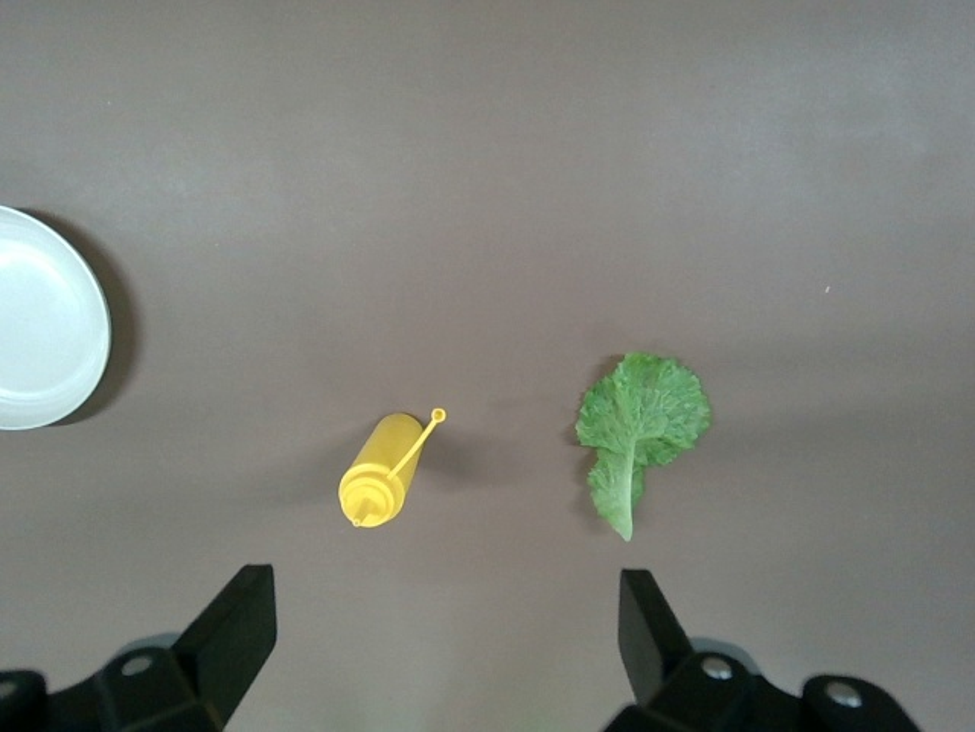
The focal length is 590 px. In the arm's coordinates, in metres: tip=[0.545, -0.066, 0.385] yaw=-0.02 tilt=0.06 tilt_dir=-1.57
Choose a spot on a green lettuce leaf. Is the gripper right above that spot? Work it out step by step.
Green lettuce leaf: pixel (645, 412)
Going straight down, the gripper lands at: (474, 359)
Offset right in the picture ~ 0.154 m
Offset up in the picture ~ -0.047 m
Picture right, in the arm's axes = (cos(yaw), sin(yaw)) = (cos(-0.02), sin(-0.02)) = (1.000, -0.020)
Picture up, in the arm's axes = (-sin(yaw), cos(yaw)) = (0.020, 1.000)
Move = offset right * picture right + offset up * picture up = 0.154 * (1.000, -0.020) + (-0.047) * (0.020, 1.000) = (0.153, -0.050) m
Target = tip + move = (0.545, -0.066) + (0.153, -0.050) = (0.698, -0.116) m
Length of the move = sqrt(0.153**2 + (-0.050)**2) = 0.161 m
Lined up (within 0.02 m)? 0.161 >= 0.02, so no
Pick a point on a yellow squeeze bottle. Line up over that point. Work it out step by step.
Yellow squeeze bottle: pixel (374, 487)
Going straight down, the gripper lands at: (474, 359)
Offset right in the picture ~ -0.070 m
Offset up in the picture ~ -0.065 m
Picture right, in the arm's axes = (cos(yaw), sin(yaw)) = (cos(-0.02), sin(-0.02)) = (1.000, -0.020)
Picture up, in the arm's axes = (-sin(yaw), cos(yaw)) = (0.020, 1.000)
Move = offset right * picture right + offset up * picture up = -0.070 * (1.000, -0.020) + (-0.065) * (0.020, 1.000) = (-0.071, -0.064) m
Target = tip + move = (0.545, -0.066) + (-0.071, -0.064) = (0.474, -0.130) m
Length of the move = sqrt((-0.071)**2 + (-0.064)**2) = 0.096 m
Lined up before the move (within 0.02 m)? 0.096 >= 0.02, so no
